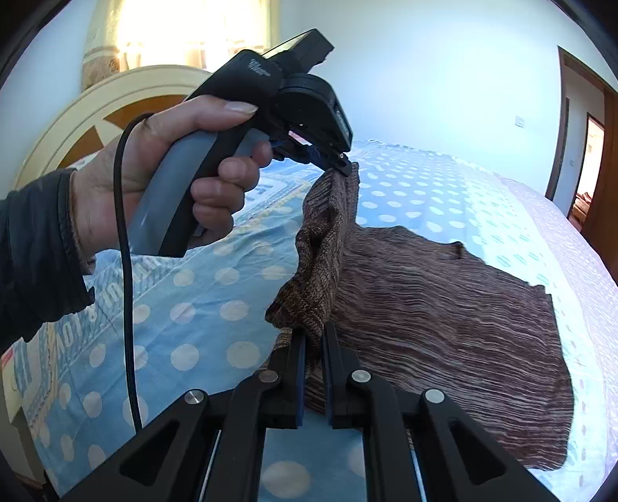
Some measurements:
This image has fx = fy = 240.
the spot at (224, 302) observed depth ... 23 centimeters
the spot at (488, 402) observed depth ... 12 centimeters
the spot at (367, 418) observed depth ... 6 centimeters
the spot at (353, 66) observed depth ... 168 centimeters
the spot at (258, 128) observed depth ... 14 centimeters
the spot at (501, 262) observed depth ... 28 centimeters
